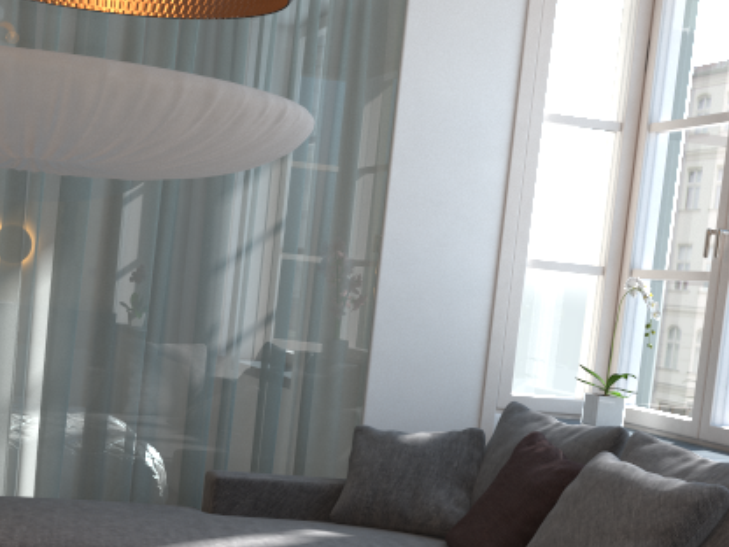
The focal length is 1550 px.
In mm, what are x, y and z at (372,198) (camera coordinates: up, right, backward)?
(260, 25, -5599)

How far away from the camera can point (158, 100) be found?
3502 millimetres

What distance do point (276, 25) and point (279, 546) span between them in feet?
6.30

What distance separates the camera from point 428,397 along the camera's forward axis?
5680 mm

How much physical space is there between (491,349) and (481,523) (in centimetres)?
122

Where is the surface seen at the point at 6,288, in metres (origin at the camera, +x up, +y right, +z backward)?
(-0.05, -1.21, -5.20)

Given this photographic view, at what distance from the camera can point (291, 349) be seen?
552 centimetres

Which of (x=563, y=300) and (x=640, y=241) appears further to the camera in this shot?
(x=563, y=300)

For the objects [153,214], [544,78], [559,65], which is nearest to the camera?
[153,214]

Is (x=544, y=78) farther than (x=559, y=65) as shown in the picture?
No

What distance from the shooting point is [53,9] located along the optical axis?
17.2ft

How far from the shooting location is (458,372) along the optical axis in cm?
572

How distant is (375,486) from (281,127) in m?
1.63

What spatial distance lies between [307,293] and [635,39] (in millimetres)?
1544

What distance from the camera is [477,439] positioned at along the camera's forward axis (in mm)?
5180

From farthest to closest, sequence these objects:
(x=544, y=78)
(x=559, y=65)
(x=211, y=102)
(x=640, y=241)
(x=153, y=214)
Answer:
(x=559, y=65) → (x=640, y=241) → (x=544, y=78) → (x=153, y=214) → (x=211, y=102)

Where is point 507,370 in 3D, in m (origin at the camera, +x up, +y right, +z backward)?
(-0.36, 0.53, -5.77)

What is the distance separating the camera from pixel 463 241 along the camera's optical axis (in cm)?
571

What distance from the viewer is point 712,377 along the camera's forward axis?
17.1 ft

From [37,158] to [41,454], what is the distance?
5.66 feet

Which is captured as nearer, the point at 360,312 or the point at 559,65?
the point at 360,312

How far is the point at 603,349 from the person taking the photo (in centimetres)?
589

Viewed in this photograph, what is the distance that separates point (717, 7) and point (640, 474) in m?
28.2
